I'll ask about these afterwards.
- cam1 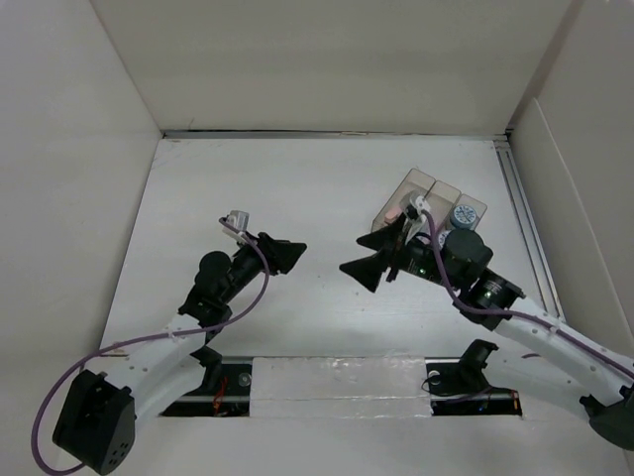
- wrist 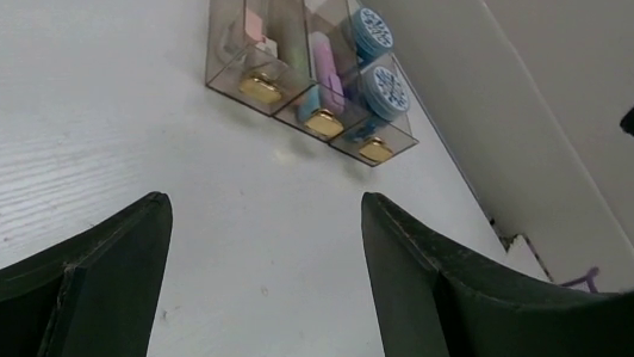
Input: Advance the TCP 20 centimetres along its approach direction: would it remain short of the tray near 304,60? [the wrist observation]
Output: yes
